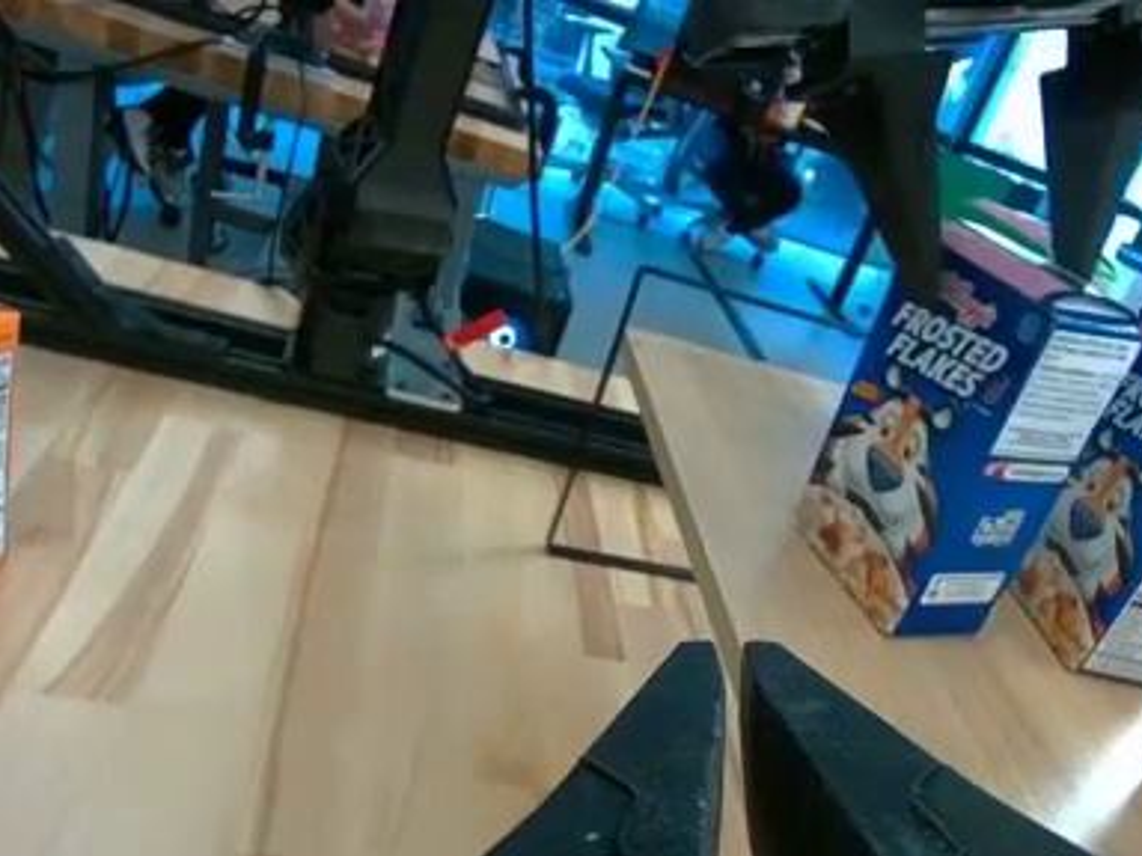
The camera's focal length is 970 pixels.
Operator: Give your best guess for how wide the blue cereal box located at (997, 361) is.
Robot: My estimate is 82 mm.
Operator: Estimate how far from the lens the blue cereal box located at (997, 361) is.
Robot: Close to 291 mm.
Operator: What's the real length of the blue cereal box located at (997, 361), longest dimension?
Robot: Around 126 mm, longest side.
